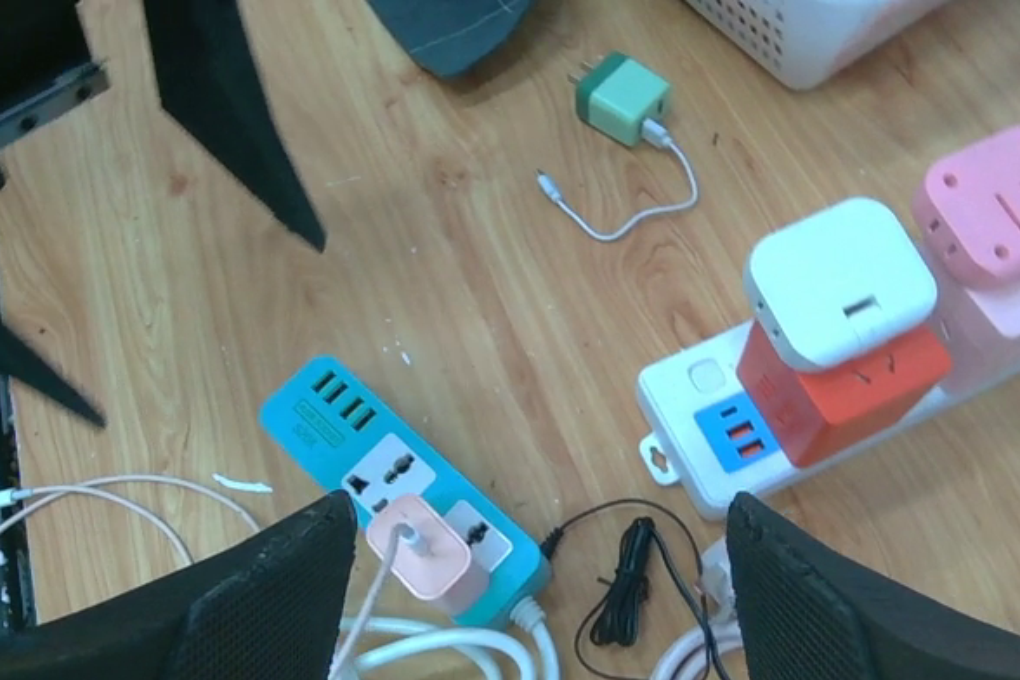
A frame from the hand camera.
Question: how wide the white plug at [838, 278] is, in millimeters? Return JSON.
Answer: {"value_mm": 68}

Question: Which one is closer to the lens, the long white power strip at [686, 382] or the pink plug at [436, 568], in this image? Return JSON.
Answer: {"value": "pink plug"}

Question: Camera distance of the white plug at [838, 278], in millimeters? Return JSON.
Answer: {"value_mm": 289}

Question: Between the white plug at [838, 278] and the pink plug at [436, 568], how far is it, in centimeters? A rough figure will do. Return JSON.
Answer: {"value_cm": 19}

